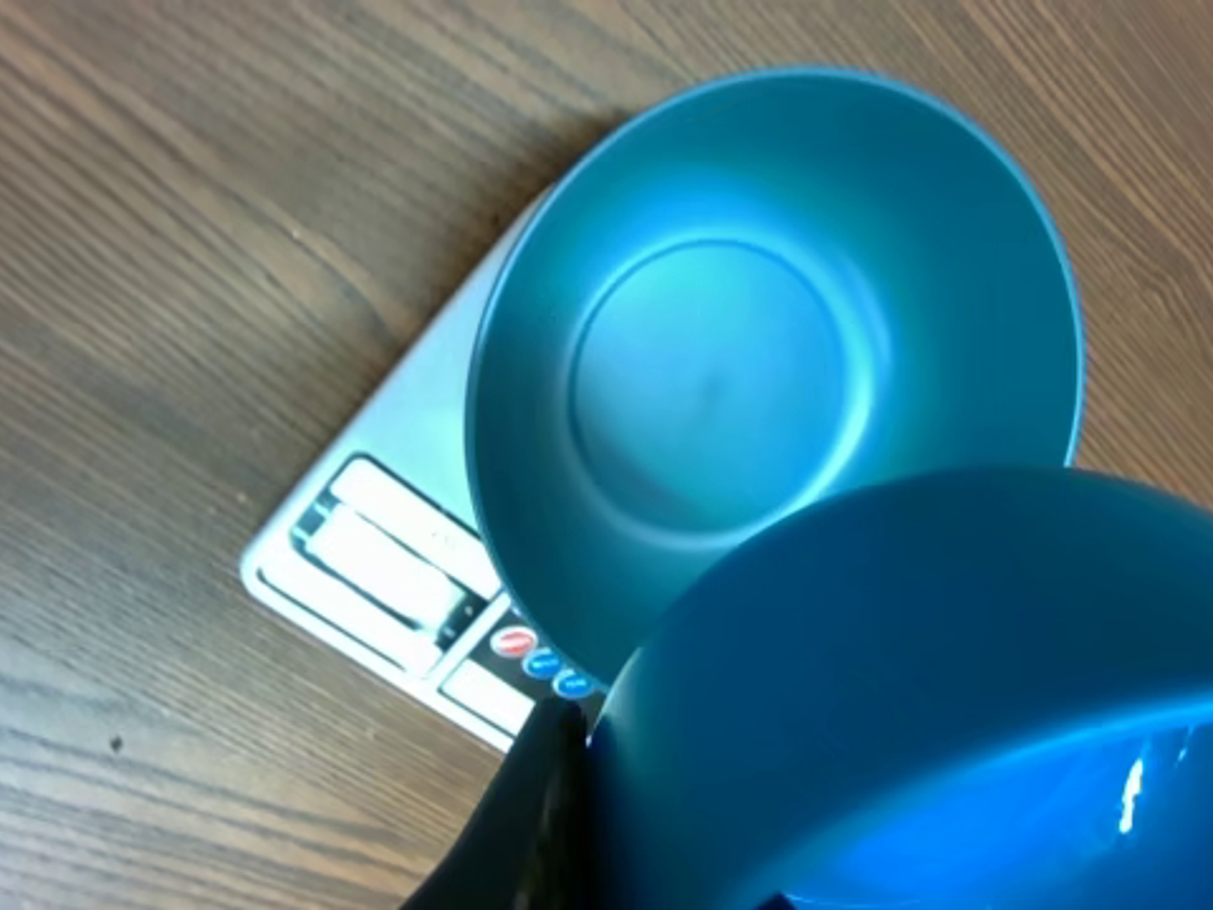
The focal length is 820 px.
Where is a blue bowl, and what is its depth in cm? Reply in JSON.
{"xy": [782, 332], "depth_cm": 26.4}
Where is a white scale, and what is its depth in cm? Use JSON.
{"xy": [367, 567], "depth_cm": 26.7}
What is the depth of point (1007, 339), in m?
0.23
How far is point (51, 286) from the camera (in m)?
0.24
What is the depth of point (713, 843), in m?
0.06
